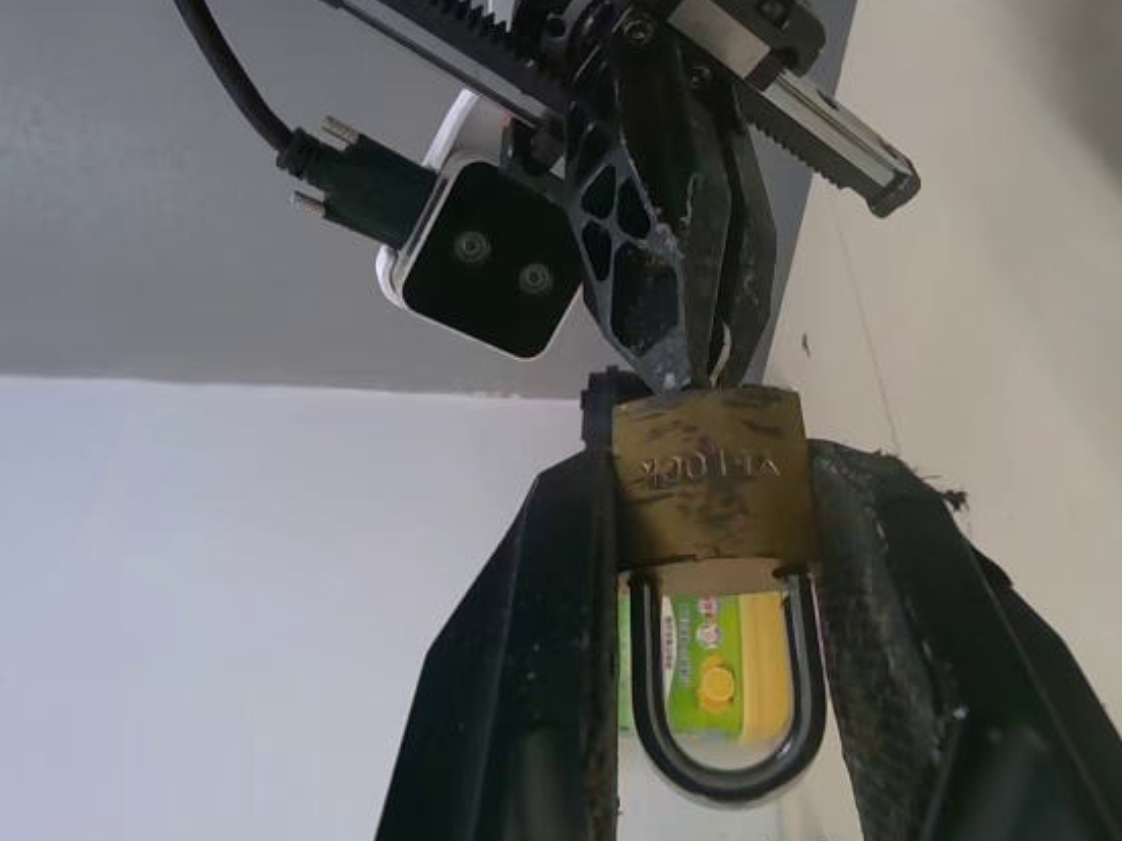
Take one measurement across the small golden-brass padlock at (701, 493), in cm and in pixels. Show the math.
True span ≈ 2.1 cm
Endpoints: (623, 499), (809, 485)
Apparent span = √((809 − 623)² + (499 − 485)²) = 187 px
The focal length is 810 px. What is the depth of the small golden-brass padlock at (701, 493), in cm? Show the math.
Distance = focal length × true span / apparent span = 810 × 2.1 / 187 = 9.1 cm
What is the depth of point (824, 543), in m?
0.087
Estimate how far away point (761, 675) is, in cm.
58.3
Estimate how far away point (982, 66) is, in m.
0.324
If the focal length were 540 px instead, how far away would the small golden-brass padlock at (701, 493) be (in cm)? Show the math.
Distance = focal length × true span / apparent span = 540 × 2.1 / 187 = 6.1 cm
